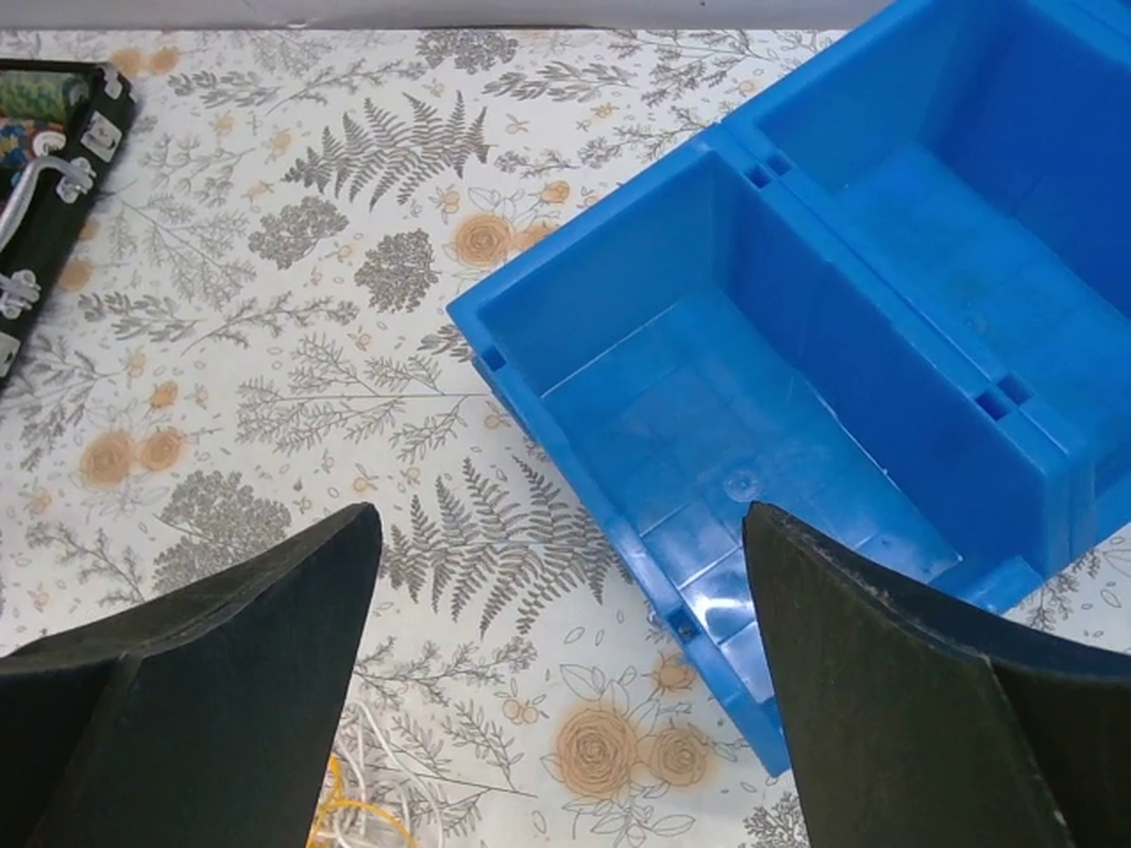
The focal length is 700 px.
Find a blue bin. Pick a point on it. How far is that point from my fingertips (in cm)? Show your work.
Where the fingertips would meet: at (559, 521), depth: about 14.9 cm
Blue bin: at (845, 313), depth: about 29.9 cm
Ahead = object depth - fingertip depth = 29.9 - 14.9 = 15.0 cm
Right of the fingertips: about 12.2 cm
Down from the fingertips: about -7.0 cm
Distance = sqrt(ahead^2 + right^2 + down^2) = sqrt(15.0^2 + 12.2^2 + (-7.0)^2) = 20.6 cm
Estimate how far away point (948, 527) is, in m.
0.33
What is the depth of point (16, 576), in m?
0.44
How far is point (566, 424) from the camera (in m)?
0.40
